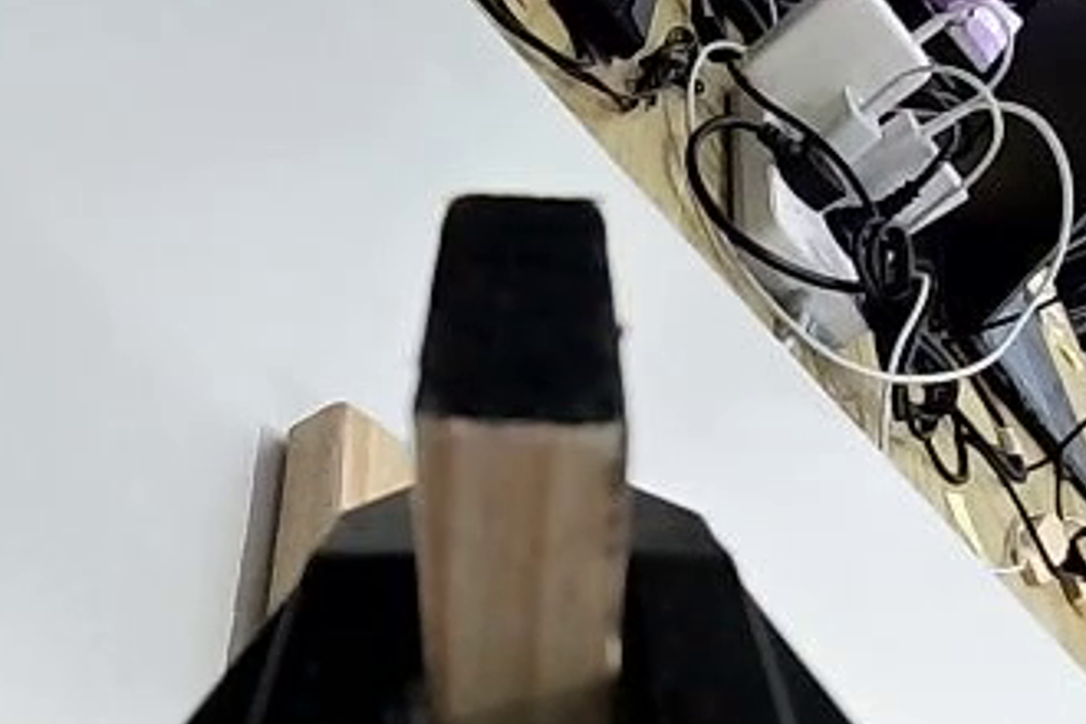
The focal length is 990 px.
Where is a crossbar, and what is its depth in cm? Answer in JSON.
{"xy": [524, 656], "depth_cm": 6.3}
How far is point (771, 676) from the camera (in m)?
0.066
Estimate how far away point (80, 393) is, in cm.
19.1
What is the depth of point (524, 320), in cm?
6.2
